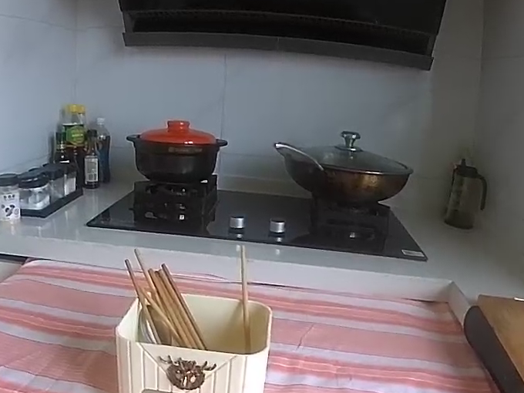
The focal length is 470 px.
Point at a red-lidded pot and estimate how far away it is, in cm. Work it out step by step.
Position in the image: (174, 152)
Endpoints: (135, 151), (218, 151)
Span in pixels = 218 - 135 = 83 px
Physical span ≈ 20.4 cm
Distance = focal length * physical span / span in pixels = 470 * 20.4 / 83 = 115.5 cm
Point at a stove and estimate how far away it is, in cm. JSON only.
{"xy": [174, 209], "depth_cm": 113.9}
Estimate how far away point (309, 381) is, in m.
0.627
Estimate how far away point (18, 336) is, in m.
0.692
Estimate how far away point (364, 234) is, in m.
1.056
